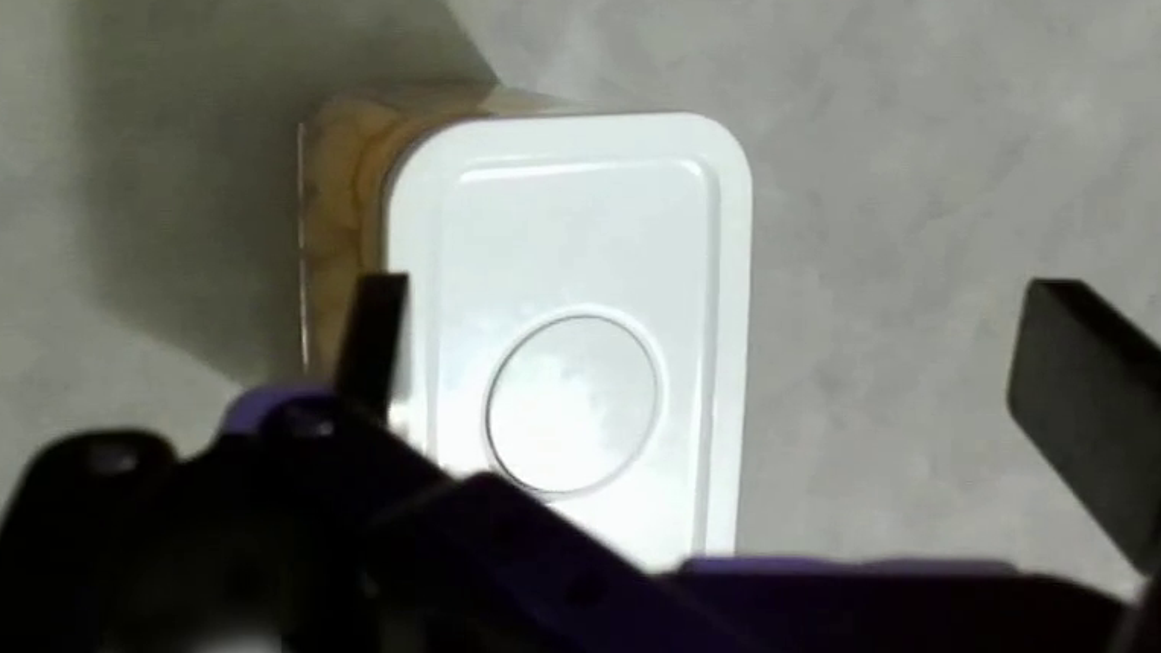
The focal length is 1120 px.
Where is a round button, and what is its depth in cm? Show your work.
Pixel: (569, 407)
Edge pixels: (572, 317), (572, 492)
Span in the image = 492 - 317 = 175 px
Real span ≈ 4.9 cm
Depth = focal length × real span / span in the image = 1120 × 4.9 / 175 = 31.4 cm
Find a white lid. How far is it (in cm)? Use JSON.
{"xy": [563, 216], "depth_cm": 29.1}
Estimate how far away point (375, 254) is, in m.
0.281
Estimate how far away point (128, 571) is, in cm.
9.2
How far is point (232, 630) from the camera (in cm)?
11.3
